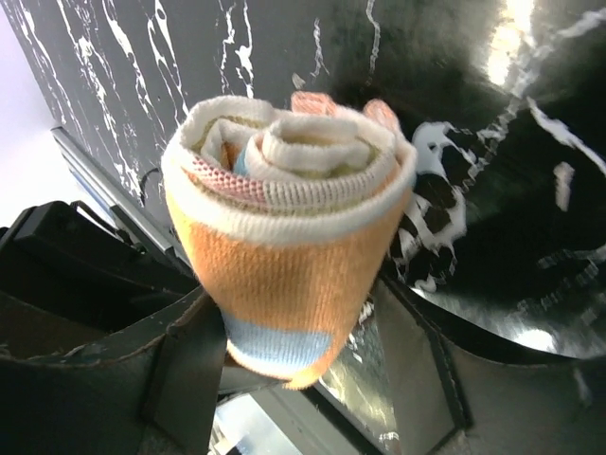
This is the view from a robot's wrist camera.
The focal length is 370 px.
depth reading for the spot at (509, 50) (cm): 8.2
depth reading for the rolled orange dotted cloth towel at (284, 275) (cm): 9.2
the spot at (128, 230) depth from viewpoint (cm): 42.8
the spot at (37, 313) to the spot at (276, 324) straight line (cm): 9.0
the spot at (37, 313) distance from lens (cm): 13.2
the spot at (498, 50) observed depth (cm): 8.4
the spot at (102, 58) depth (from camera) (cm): 26.5
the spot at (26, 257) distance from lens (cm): 14.4
